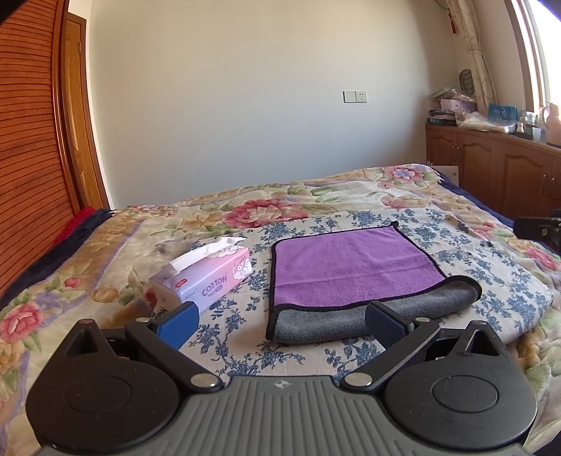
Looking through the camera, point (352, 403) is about 5.1 cm away.
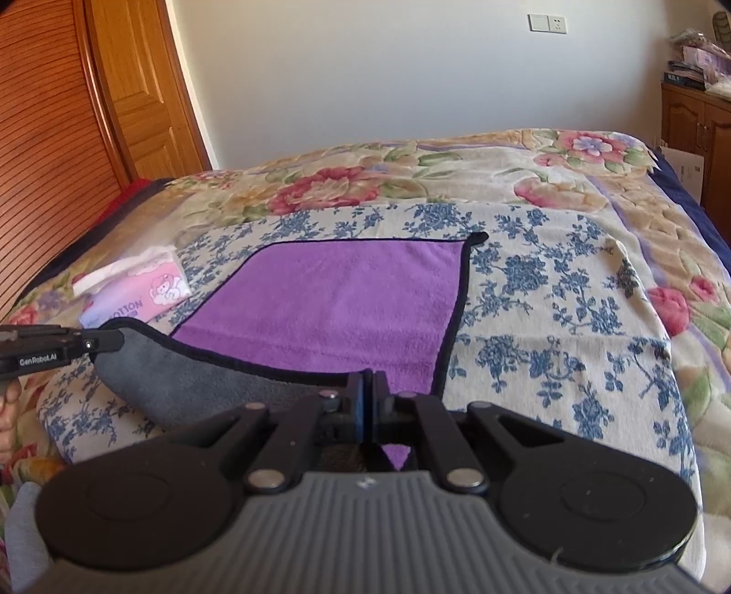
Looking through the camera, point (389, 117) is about 147.1 cm away.
